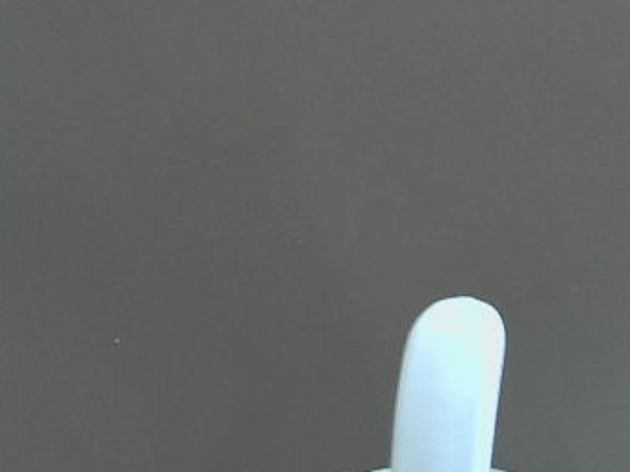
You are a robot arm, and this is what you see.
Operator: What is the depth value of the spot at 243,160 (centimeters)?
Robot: 28.4 cm.
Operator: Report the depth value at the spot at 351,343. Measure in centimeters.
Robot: 27.3 cm.
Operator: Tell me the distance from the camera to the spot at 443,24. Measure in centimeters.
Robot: 26.4 cm.
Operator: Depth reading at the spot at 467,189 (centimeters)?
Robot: 26.2 cm.
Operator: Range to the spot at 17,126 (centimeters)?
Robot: 31.1 cm.
